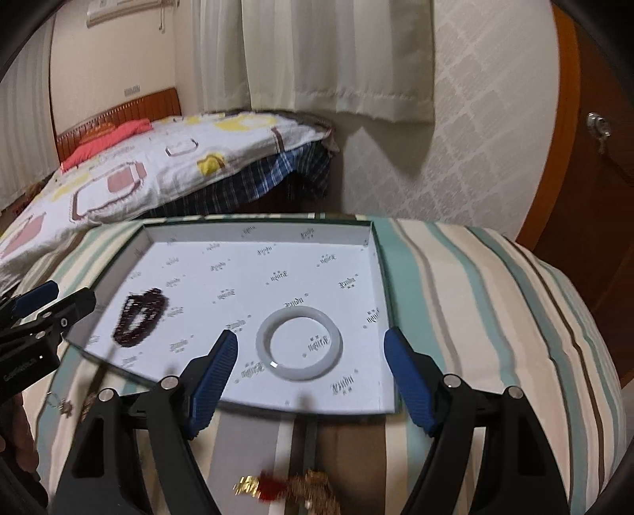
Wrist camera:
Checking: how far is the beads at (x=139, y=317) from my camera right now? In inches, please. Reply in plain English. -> The beads at (x=139, y=317) sits about 8.4 in away.
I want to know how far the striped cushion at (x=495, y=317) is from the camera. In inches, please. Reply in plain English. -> It's 8.1 in away.
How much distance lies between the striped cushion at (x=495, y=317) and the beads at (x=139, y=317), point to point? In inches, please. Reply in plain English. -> Best guess: 15.5 in.
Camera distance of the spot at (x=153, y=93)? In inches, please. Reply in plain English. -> That's 61.3 in.
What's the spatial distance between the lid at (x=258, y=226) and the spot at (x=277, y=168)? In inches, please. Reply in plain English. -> Around 20.0 in.
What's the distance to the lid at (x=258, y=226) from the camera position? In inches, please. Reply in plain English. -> 11.3 in from the camera.
